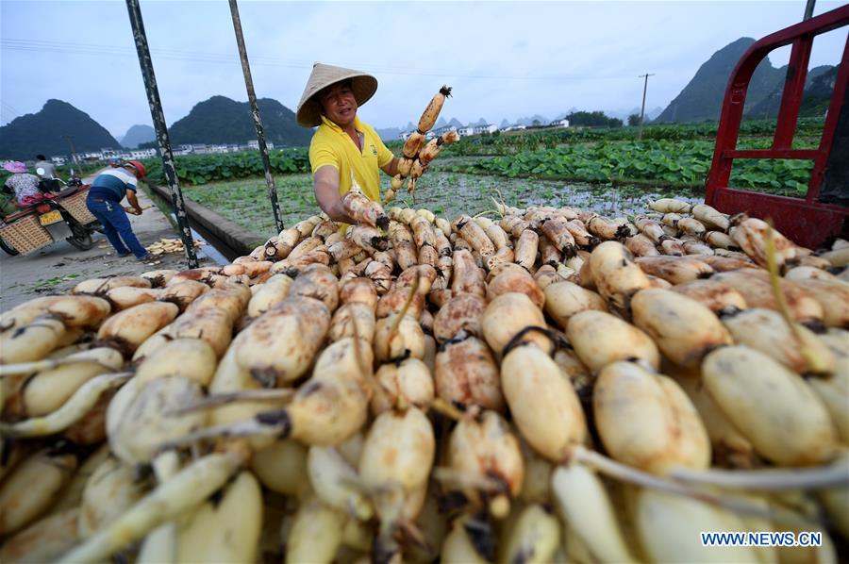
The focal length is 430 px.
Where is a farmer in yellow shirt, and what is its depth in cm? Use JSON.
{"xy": [342, 137], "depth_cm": 237.5}
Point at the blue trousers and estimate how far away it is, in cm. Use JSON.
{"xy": [116, 225], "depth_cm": 427.4}
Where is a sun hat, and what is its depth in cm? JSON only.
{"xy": [325, 80], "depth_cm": 218.3}
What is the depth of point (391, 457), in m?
1.085
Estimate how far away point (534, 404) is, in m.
1.118
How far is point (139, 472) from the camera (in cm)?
108.7
